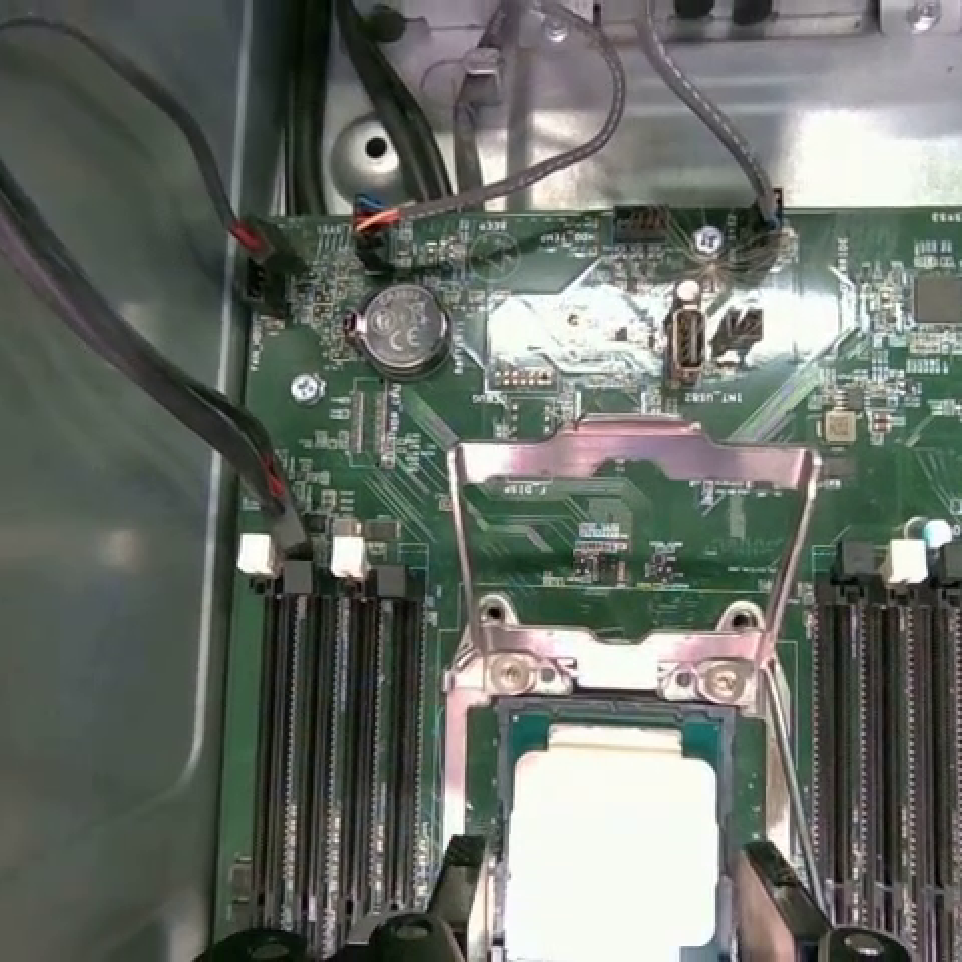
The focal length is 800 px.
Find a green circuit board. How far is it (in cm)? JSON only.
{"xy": [902, 315], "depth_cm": 18.0}
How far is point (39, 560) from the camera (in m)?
0.127
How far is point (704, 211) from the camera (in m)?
0.187
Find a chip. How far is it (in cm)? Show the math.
Location: (938, 291)
Endpoints: (938, 273), (938, 323)
Apparent size = 323 − 273 = 50 px
Real size ≈ 1.2 cm
Distance = focal length × real size ÷ apparent size = 800 × 1.2 ÷ 50 = 19.2 cm
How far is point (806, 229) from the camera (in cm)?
18.4
